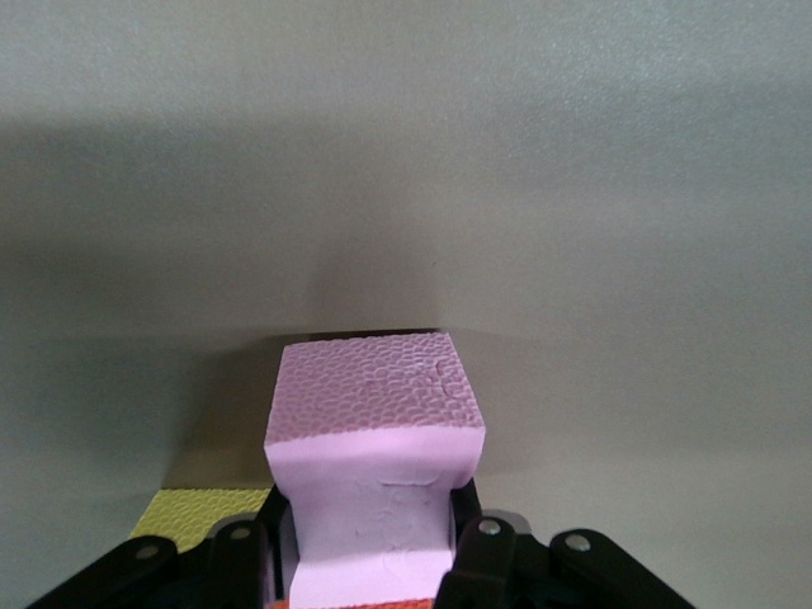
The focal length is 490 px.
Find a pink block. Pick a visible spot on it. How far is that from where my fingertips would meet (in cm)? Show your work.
Where the fingertips would meet: pixel (376, 485), depth ≈ 16.4 cm
Pink block: pixel (376, 428), depth ≈ 12.6 cm
Ahead = object depth − fingertip depth = 12.6 − 16.4 = -3.8 cm
Right of the fingertips ≈ 0.2 cm
Down from the fingertips ≈ -2.8 cm
Straight-line distance = √(ahead² + right² + down²) = √((-3.8)² + 0.2² + (-2.8)²) = 4.7 cm
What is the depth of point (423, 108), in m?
0.160
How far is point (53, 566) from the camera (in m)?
0.233
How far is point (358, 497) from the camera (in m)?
0.131
